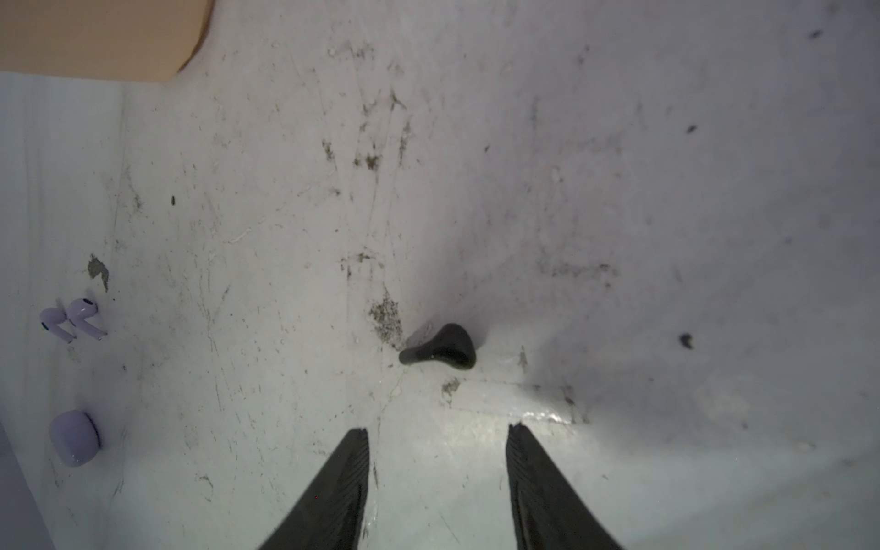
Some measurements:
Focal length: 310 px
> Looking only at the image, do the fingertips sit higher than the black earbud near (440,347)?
No
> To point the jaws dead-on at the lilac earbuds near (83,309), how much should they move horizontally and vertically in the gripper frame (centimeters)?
Left by 26.8 centimeters and down by 4.8 centimeters
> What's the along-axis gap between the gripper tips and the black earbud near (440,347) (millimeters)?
27 millimeters
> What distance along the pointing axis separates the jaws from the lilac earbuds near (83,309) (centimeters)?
13.9 centimeters
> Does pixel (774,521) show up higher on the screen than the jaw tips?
No
